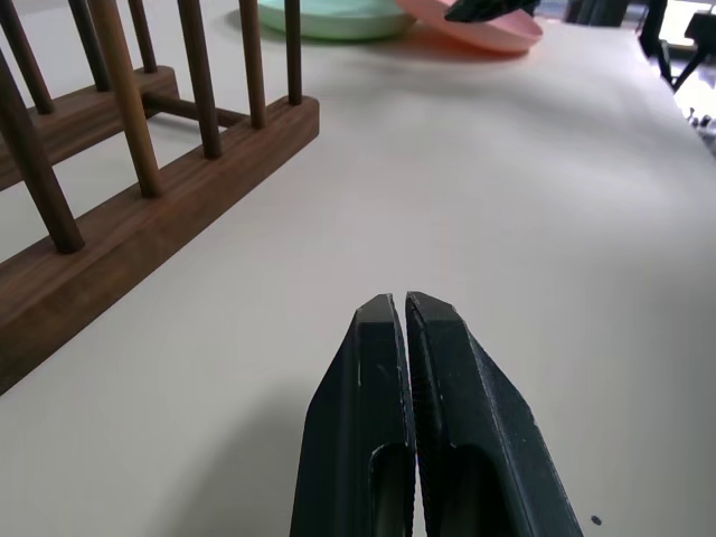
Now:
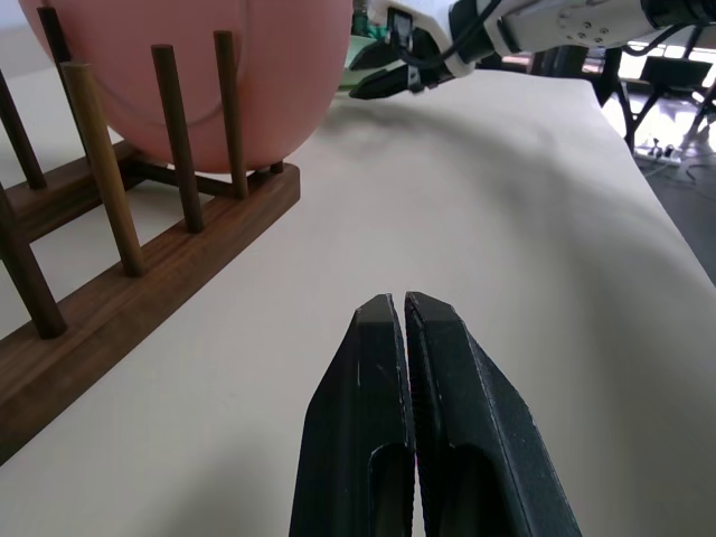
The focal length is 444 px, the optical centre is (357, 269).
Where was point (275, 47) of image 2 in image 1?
out of view
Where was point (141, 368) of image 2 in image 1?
[160, 288]
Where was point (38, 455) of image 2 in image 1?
[60, 365]
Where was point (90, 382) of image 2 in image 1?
[109, 299]
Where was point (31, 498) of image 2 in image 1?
[55, 403]
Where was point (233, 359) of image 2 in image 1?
[253, 283]
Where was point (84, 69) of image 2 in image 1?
out of view
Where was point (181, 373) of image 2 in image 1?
[201, 293]
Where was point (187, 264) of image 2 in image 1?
[205, 190]
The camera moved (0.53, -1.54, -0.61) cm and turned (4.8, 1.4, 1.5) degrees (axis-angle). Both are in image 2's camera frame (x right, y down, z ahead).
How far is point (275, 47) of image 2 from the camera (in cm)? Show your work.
In image 1: out of view, so can't triangulate
Estimated depth ≈ 20.7 cm
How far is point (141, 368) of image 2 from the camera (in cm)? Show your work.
In image 1: (160, 288)
Lens distortion: small
Without the rotation = (160, 288) rotated by (-4.8, -1.4, -1.5) degrees = (146, 331)
Shift in y = 331 - 368 = -37 px
Pixels from centre = 331 - 269 = 62 px
Depth = (focal length · move down - pixels from centre · move ahead) / shift = (444 · (-1.54) - 62 · (-0.61)) / (-37) = (-683.76 - (-37.82)) / (-37) = -645.94 / (-37) = 17.5 cm
